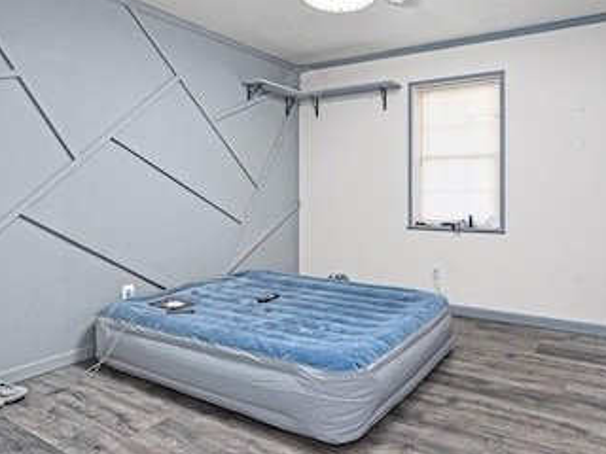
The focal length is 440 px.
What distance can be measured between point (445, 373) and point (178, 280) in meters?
2.23

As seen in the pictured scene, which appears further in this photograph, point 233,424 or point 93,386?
point 93,386

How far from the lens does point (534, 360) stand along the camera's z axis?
2.82 metres

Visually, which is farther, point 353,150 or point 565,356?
point 353,150

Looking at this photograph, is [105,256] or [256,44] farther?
[256,44]

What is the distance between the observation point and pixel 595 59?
10.0ft

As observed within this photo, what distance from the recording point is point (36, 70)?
9.61 ft

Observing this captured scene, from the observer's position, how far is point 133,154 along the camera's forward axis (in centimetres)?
344

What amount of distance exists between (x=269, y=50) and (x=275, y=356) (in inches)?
129

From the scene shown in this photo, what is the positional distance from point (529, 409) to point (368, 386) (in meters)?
0.92

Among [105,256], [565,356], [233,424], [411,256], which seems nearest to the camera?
[233,424]

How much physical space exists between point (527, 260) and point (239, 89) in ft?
10.0

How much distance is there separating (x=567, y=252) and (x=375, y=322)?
191cm

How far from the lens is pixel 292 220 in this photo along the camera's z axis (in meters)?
4.96

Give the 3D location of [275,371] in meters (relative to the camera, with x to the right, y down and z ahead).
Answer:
(-0.10, 0.68, 2.23)

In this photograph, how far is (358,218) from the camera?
180 inches

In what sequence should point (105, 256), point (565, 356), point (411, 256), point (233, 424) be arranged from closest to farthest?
1. point (233, 424)
2. point (565, 356)
3. point (105, 256)
4. point (411, 256)

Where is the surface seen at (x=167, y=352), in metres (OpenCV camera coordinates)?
(-0.71, 0.69, 2.70)

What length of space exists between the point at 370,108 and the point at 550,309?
254 centimetres

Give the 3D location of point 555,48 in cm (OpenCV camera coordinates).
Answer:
(213, -150, 324)

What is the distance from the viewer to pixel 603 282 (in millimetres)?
3147

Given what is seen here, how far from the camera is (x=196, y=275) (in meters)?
3.97

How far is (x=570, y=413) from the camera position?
2138 mm
